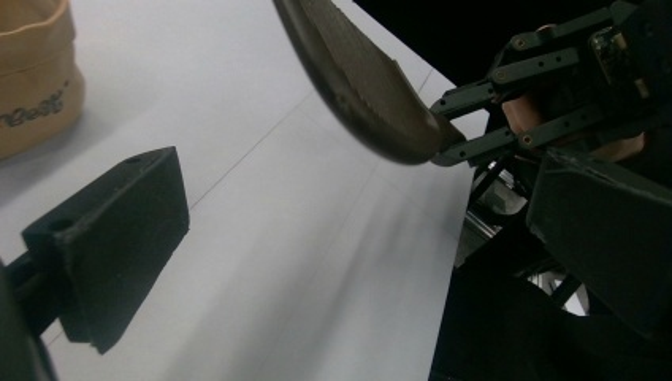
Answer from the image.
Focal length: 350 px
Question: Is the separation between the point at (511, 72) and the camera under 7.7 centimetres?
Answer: nope

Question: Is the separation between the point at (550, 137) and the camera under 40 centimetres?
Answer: yep

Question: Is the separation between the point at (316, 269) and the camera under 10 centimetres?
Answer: nope

